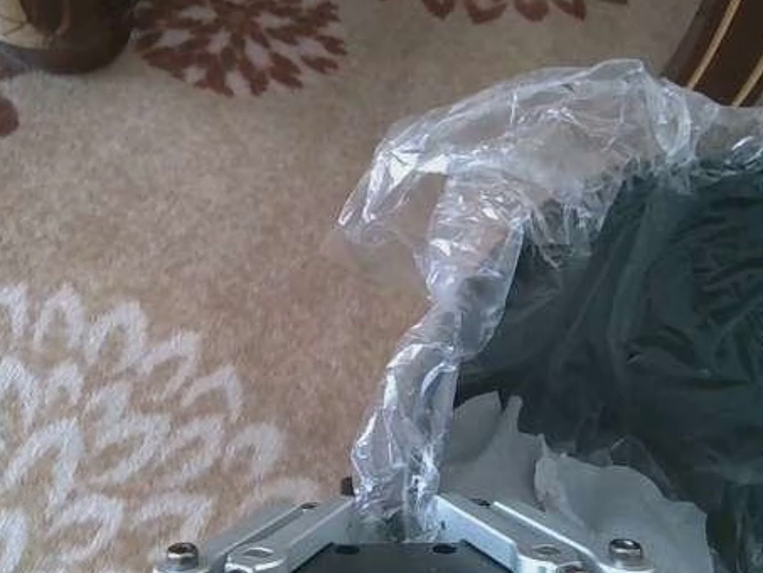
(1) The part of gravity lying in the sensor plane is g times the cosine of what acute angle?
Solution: Around 56°
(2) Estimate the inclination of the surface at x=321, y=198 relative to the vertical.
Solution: Around 90°
